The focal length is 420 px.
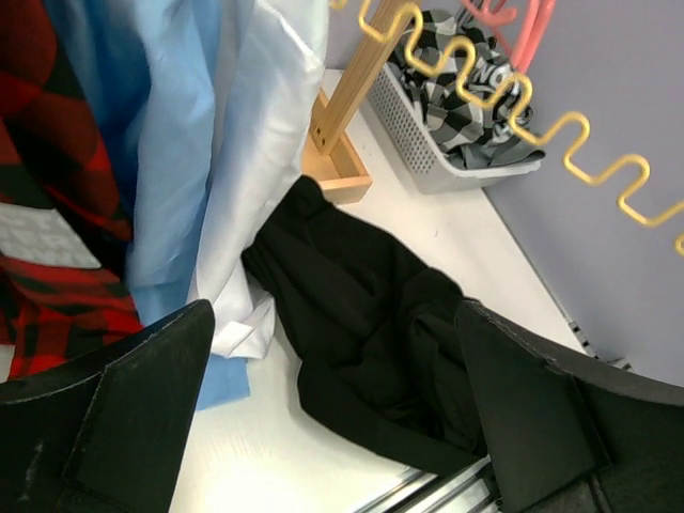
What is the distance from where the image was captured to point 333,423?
44.5 centimetres

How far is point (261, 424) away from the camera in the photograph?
0.469 meters

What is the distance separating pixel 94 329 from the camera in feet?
1.311

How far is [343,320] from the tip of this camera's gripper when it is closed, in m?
0.361

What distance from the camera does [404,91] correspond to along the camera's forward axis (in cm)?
73.7

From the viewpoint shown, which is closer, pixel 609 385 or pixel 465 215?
pixel 609 385

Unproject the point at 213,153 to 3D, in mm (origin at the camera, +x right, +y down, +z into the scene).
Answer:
(-88, -72, 280)

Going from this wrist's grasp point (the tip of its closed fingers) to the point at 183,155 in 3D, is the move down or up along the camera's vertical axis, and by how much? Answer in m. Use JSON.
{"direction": "up", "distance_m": 0.079}

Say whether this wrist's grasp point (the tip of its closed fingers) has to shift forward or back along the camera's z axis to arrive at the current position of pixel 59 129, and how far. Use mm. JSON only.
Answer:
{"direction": "forward", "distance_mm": 33}

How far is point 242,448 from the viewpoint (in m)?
0.450

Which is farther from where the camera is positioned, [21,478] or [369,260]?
[369,260]

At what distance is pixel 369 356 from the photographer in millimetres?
474

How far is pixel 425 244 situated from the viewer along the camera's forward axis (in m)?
0.708

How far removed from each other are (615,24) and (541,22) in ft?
1.626

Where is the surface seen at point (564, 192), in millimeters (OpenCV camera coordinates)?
(417, -127, 779)

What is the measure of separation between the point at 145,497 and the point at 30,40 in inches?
6.24

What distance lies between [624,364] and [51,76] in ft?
2.936

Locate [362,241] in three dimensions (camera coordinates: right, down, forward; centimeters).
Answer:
(2.9, -3.0, 64.1)

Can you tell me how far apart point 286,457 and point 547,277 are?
0.620m

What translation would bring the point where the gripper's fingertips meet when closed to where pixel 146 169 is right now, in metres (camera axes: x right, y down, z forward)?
(-0.109, -0.071, 0.084)

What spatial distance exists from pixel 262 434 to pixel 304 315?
0.140 m

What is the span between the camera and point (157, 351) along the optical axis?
10.3 centimetres

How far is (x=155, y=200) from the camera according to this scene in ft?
0.862

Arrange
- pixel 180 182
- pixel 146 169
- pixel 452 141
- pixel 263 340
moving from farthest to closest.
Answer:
pixel 452 141
pixel 263 340
pixel 180 182
pixel 146 169

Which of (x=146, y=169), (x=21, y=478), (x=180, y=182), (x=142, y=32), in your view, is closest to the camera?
(x=21, y=478)

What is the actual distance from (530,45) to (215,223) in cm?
27.5
